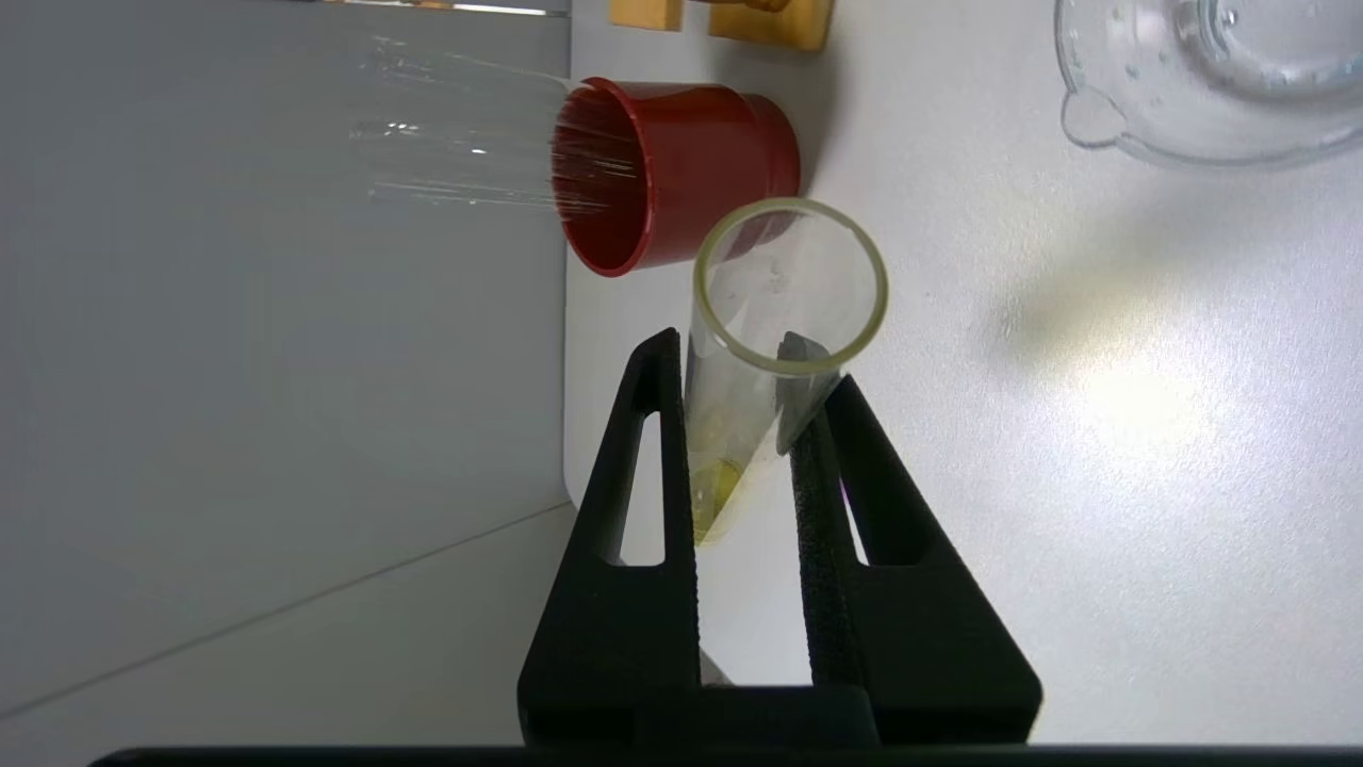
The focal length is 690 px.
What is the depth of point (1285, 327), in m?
0.190
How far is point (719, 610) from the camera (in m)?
0.460
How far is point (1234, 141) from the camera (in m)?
0.189
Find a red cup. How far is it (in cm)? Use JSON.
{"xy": [711, 147], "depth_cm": 28.1}
